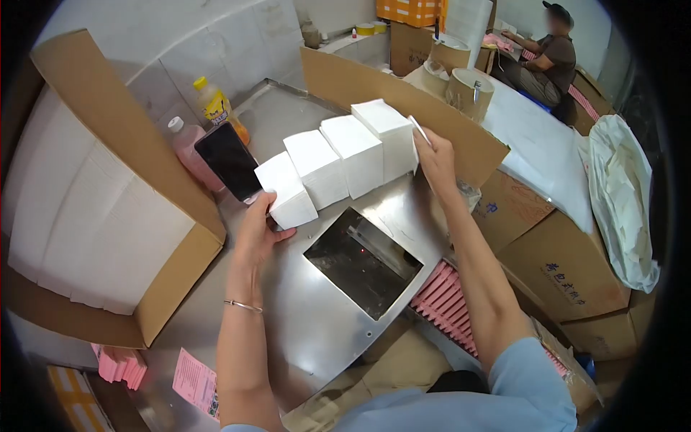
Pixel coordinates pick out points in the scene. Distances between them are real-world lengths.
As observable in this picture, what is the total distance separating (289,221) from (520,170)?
0.488 m

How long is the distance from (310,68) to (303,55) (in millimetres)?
36

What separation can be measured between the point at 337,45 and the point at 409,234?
0.878 meters

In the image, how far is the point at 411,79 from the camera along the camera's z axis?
483mm

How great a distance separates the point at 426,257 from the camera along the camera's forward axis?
35.4 centimetres

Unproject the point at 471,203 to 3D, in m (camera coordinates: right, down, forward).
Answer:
(0.281, -0.014, 0.376)

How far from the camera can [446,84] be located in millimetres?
399

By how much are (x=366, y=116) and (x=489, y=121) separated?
306 mm

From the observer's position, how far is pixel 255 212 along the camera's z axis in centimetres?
30.6

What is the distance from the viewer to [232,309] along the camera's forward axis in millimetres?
259

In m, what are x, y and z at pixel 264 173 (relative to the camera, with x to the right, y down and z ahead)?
(-0.113, -0.063, 0.369)

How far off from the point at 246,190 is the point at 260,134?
0.167 metres

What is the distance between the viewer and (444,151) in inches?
11.96

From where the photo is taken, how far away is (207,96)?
0.363 meters

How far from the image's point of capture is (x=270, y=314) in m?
0.372

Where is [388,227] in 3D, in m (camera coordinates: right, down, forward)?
(0.104, 0.030, 0.386)

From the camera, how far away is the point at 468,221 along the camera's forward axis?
28.5 centimetres

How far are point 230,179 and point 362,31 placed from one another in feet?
3.074
